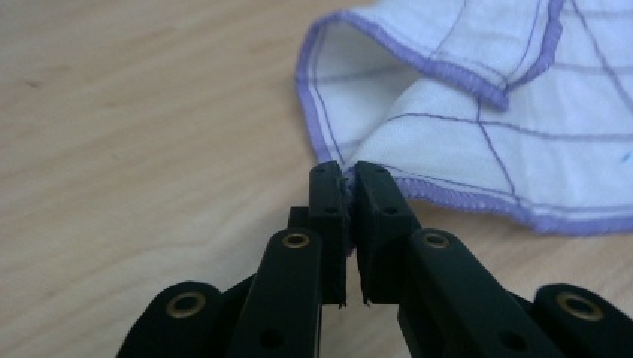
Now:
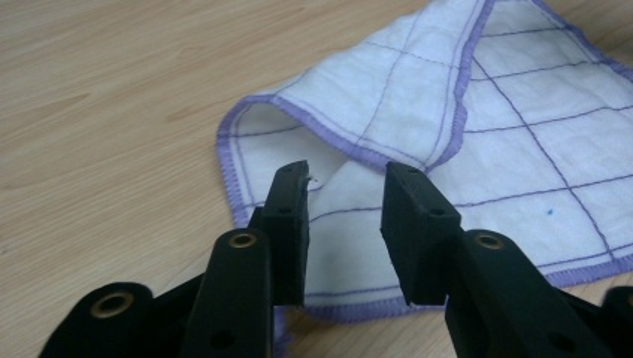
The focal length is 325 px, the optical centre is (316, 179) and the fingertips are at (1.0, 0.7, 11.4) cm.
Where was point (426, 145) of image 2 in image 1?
[510, 58]
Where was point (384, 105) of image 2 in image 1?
[464, 21]
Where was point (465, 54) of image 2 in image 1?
out of view
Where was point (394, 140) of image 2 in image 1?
[474, 52]
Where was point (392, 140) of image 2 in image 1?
[471, 52]
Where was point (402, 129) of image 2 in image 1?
[483, 41]
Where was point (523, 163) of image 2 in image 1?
[602, 105]
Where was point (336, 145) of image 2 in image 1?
[407, 58]
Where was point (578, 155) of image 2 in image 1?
out of view
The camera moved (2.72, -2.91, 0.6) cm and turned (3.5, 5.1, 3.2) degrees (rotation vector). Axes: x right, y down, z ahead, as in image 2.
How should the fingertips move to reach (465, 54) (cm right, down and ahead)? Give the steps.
In image 1: out of view, so can't triangulate
Depth by eye ≈ 20.8 cm
Right of the camera = (x - centre x) * depth / focal length = (465 - 316) * 20.8 / 325 = 9.5 cm
Down from the camera = (y - centre y) * depth / focal length = (54 - 179) * 20.8 / 325 = -8.0 cm
Offset = (right, down, depth) - fingertips = (9.5, -8.0, 20.8) - (1.0, 0.7, 11.4) = (8.5, -8.7, 9.4) cm
Is that point where the fingertips would close? no
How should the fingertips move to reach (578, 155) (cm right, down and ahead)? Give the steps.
In image 1: out of view, so can't triangulate
Depth by eye ≈ 18.4 cm
Right of the camera ≈ 15.0 cm
Down from the camera ≈ -1.3 cm
Offset = (right, down, depth) - fingertips = (15.0, -1.3, 18.4) - (1.0, 0.7, 11.4) = (14.0, -2.0, 7.0) cm
Is that point where the fingertips would close? no
